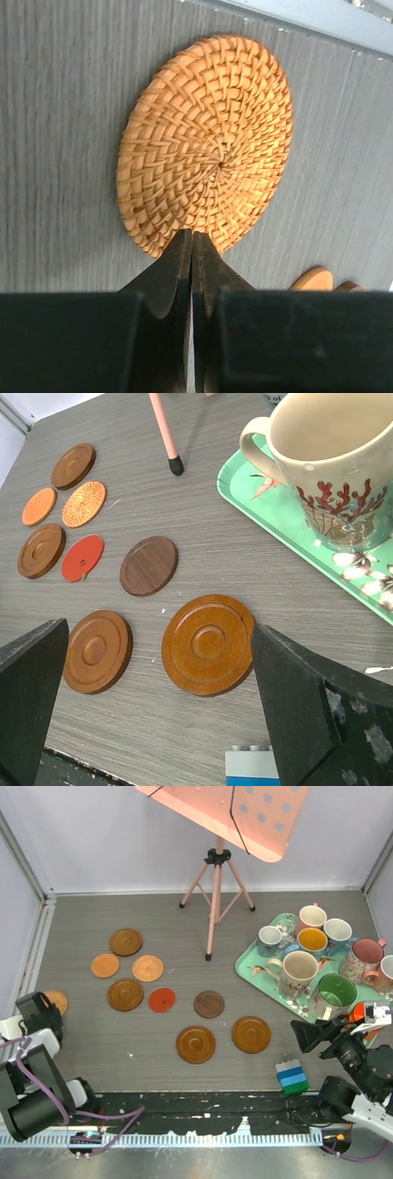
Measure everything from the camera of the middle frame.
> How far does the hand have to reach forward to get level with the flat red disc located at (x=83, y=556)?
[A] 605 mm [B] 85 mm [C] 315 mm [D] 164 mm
C
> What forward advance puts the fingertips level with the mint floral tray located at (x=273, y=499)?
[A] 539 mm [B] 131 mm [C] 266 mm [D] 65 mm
C
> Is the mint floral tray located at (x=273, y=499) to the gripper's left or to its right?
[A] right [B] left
A
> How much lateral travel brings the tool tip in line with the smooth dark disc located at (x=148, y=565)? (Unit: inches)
0.7 in to the left
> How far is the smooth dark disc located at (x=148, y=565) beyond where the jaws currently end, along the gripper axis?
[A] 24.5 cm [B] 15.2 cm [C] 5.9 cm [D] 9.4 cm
A
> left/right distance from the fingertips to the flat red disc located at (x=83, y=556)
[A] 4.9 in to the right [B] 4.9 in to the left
B
